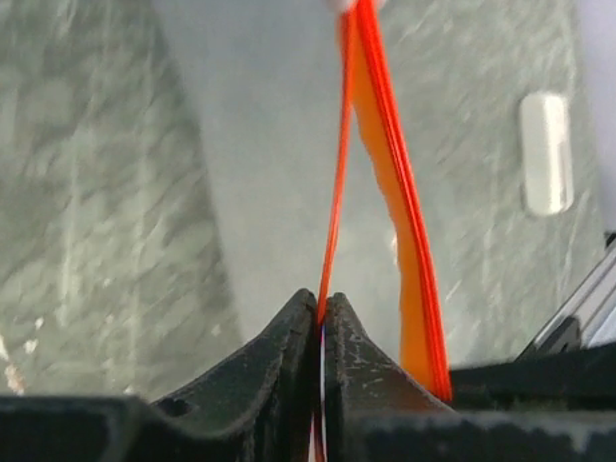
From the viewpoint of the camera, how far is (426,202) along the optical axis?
0.390 metres

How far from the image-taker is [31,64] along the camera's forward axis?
216 mm

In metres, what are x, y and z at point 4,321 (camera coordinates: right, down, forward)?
(-0.107, 0.032, 0.209)

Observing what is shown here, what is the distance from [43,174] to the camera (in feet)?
0.716

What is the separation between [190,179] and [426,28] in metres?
0.218

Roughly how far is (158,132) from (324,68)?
11.2 cm

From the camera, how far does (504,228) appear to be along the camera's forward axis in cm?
46.8

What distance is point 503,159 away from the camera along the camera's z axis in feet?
1.536

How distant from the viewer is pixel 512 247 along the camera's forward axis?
1.569ft

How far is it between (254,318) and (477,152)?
24.1cm

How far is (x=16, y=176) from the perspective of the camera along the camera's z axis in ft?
0.696

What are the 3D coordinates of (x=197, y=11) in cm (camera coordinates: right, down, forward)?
(-5.0, -10.0, 26.4)

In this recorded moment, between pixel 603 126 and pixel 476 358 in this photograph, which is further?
pixel 603 126

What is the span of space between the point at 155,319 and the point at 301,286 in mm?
85

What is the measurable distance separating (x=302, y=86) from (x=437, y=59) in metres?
0.137

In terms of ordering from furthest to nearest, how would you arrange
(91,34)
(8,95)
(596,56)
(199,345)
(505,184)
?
(596,56) → (505,184) → (199,345) → (91,34) → (8,95)

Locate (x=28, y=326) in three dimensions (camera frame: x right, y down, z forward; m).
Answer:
(-0.101, 0.035, 0.215)

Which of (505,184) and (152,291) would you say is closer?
(152,291)

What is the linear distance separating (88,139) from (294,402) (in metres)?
0.175

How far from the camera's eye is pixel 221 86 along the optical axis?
0.897 feet

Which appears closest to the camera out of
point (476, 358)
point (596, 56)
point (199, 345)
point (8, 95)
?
point (8, 95)

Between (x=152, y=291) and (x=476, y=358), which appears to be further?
(x=476, y=358)

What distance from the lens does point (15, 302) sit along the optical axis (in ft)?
0.694
